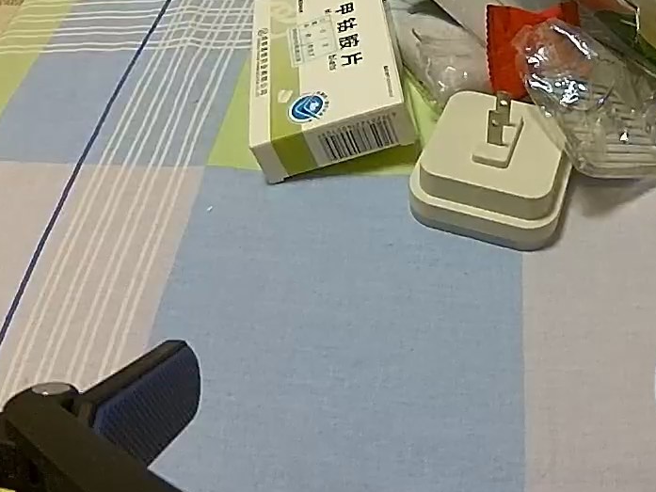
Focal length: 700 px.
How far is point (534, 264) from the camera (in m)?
0.282
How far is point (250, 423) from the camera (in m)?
0.235
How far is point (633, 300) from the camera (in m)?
0.268
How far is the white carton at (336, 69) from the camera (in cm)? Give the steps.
True size ≈ 7.0 cm
Edges: (250, 91), (395, 54)
Size in pixels = √((395 - 250)² + (91 - 54)²) = 150 px
Distance from the camera = focal length × true size / size in pixels = 700 × 7.0 / 150 = 32.7 cm
